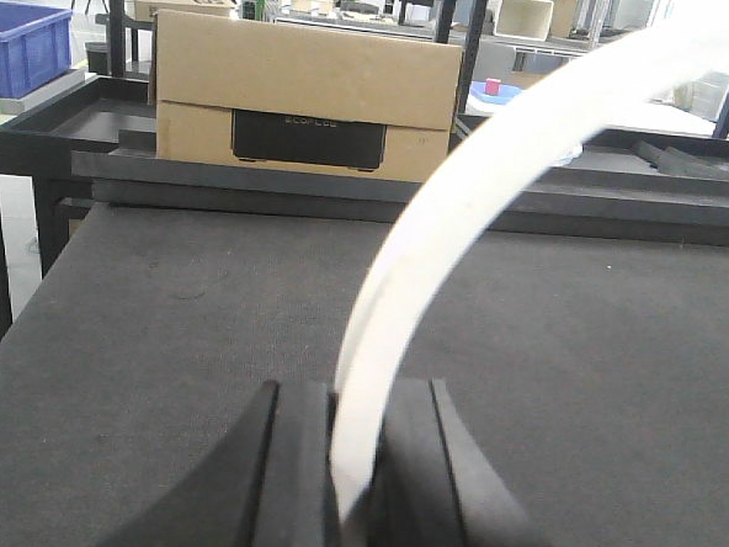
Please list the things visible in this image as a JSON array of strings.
["curved white object", "dark gripper parts", "dark work surface", "cardboard box with a black panel", "blue plastic crate", "dark frame with upright posts"]
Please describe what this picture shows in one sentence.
The picture shows a dark, flat work surface with a blurred, curved white object in the foreground, dark gripper parts at the bottom edge, and a cardboard box with a black panel resting on a dark ledge behind.
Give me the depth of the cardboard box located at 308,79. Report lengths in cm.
~89.8cm.
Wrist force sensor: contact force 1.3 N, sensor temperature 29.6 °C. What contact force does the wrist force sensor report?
The wrist force sensor reports a contact force of 1.3 N.
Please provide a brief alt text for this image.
A robot gripper's view of a dark work surface, with a curved white object close to the camera and a cardboard box behind.
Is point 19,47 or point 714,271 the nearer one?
Point 714,271.
